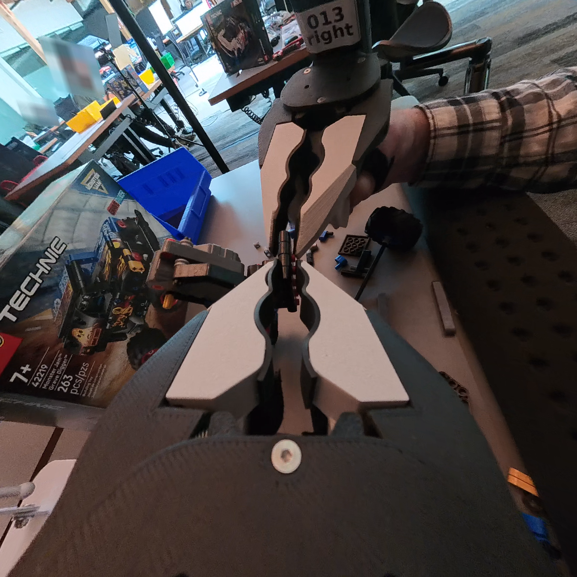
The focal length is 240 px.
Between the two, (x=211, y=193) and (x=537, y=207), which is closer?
(x=537, y=207)

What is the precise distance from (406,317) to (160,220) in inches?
14.49

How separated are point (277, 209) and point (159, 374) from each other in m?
0.113

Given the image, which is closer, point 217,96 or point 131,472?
point 131,472

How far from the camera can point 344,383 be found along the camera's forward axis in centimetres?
6.7

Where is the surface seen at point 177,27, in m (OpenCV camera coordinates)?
(-1.950, -4.582, 4.250)

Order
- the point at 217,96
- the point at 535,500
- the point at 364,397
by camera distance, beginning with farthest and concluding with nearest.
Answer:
the point at 217,96
the point at 535,500
the point at 364,397

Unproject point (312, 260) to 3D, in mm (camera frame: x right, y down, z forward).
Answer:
(32, -37, 317)

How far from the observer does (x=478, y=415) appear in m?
0.176

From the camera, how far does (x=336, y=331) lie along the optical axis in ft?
0.279

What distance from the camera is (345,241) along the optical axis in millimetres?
316

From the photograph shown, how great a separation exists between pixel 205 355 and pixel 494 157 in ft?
0.971

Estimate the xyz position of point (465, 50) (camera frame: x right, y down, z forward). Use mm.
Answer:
(253, -340, 345)

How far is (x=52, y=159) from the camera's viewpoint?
6.322 feet

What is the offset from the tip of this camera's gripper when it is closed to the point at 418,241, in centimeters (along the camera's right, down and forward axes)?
(14.7, -3.8, 12.3)

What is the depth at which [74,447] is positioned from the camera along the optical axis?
1.008ft

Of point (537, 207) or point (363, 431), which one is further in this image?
point (537, 207)

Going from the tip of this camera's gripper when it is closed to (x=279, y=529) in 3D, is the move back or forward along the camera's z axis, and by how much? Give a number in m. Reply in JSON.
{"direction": "back", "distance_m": 0.111}

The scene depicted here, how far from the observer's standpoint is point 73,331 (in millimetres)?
216

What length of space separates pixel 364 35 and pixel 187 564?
0.263 m

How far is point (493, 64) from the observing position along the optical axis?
157.6 cm

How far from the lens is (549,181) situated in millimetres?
234

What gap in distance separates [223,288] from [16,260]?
0.190 meters

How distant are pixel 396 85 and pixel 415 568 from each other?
5.180 feet

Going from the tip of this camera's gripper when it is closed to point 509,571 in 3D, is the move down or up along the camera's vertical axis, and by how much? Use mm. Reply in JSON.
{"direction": "down", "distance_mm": 58}

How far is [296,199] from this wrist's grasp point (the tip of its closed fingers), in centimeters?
5.7

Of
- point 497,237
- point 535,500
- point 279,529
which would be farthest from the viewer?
point 497,237
